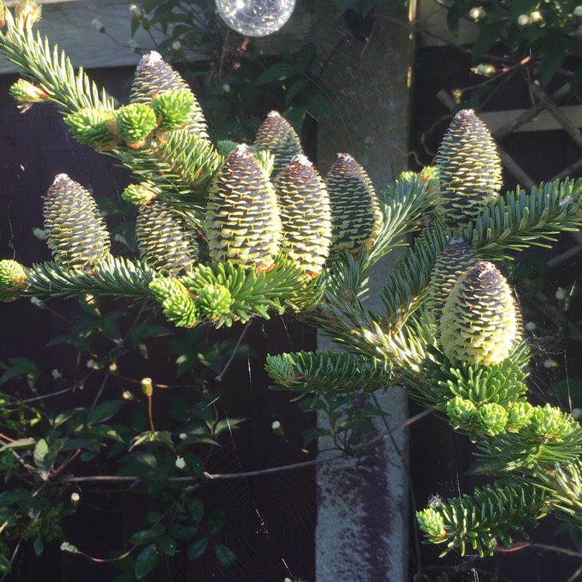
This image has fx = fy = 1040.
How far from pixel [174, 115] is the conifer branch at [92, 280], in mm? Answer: 116 mm
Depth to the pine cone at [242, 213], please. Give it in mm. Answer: 503 mm
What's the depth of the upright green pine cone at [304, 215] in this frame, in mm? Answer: 528 mm
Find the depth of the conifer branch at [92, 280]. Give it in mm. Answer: 562 mm
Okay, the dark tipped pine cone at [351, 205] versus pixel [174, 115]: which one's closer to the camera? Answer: Pixel [174, 115]
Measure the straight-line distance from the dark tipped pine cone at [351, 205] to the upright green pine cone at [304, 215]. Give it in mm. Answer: 53 mm
